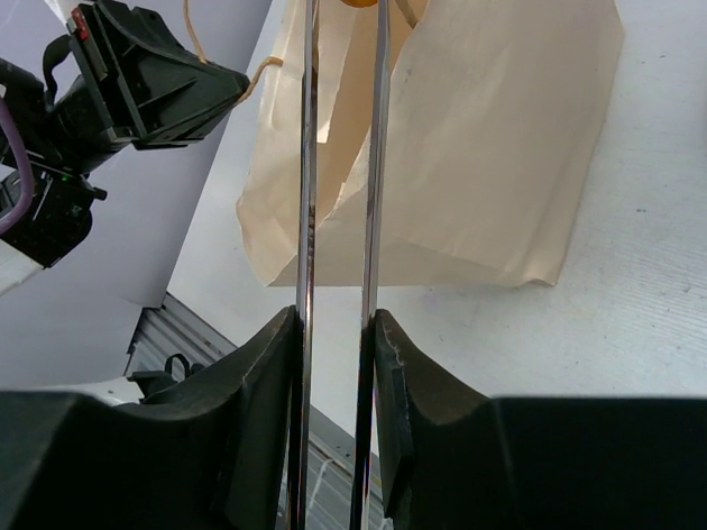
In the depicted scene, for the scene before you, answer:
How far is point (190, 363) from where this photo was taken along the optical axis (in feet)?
2.49

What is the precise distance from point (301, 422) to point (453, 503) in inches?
3.66

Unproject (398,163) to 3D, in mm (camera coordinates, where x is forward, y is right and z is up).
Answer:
(233, 24, 54)

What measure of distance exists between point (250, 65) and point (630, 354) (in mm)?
757

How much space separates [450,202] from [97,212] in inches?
26.91

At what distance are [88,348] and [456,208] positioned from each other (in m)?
0.78

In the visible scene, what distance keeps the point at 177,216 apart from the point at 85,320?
24.9cm

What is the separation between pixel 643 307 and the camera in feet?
1.23

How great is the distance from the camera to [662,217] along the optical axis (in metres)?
0.38

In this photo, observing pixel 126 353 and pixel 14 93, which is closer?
pixel 14 93

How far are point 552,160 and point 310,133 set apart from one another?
0.27 m

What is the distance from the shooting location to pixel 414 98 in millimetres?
225

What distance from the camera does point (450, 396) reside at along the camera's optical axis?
7.7 cm

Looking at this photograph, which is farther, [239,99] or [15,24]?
[15,24]

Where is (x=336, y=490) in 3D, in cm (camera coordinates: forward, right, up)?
(52.7, -2.1, -27.3)

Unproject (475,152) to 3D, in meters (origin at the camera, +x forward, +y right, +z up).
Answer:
(0.275, 0.076, 0.070)

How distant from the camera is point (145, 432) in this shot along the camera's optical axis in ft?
0.14

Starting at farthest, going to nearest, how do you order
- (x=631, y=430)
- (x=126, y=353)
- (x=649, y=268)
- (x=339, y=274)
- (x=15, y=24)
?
(x=126, y=353) → (x=15, y=24) → (x=649, y=268) → (x=339, y=274) → (x=631, y=430)

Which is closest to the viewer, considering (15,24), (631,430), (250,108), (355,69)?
(631,430)

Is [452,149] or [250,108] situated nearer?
[452,149]

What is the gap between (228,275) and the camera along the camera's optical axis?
738 mm

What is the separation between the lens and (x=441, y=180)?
26.2cm

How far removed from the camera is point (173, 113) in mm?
316
